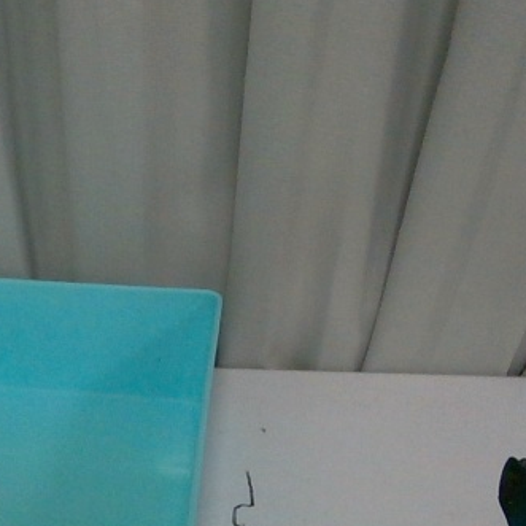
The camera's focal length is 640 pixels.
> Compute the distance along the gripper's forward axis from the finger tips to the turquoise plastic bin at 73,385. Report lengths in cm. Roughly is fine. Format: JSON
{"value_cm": 36}
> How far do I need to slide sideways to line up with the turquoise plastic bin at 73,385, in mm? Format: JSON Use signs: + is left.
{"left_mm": 98}
